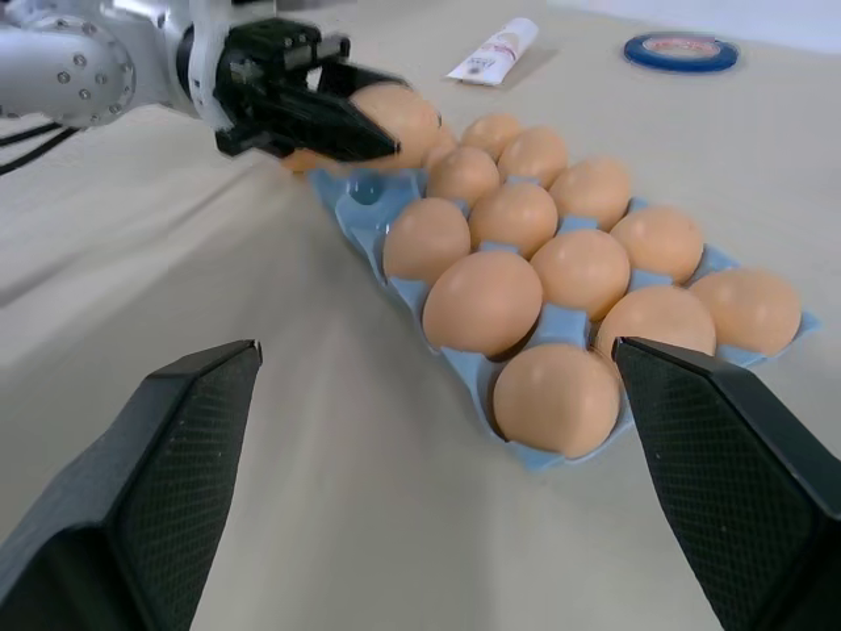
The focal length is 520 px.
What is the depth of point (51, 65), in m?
0.256
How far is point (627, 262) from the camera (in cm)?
21.8
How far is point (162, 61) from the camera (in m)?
0.282
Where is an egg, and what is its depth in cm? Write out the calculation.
Pixel: (482, 303)
Opposite edges: (430, 292), (539, 311)
Size in the image = √((539 − 430)² + (311 − 292)²) = 111 px
Actual size ≈ 4.5 cm
Distance from the camera = focal length × actual size / size in the image = 520 × 4.5 / 111 = 21.1 cm
